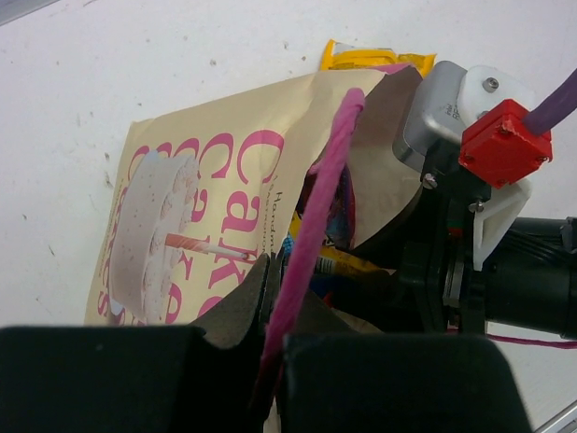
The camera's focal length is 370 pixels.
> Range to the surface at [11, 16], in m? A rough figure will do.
Roughly 0.43 m.
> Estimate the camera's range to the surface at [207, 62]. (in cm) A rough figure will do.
Roughly 43 cm.
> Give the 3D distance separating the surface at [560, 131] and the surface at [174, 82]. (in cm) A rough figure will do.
Roughly 47 cm.
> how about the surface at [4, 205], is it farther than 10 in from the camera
Yes.
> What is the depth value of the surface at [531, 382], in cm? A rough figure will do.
Roughly 39 cm.
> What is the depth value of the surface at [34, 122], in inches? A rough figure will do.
Roughly 16 in.
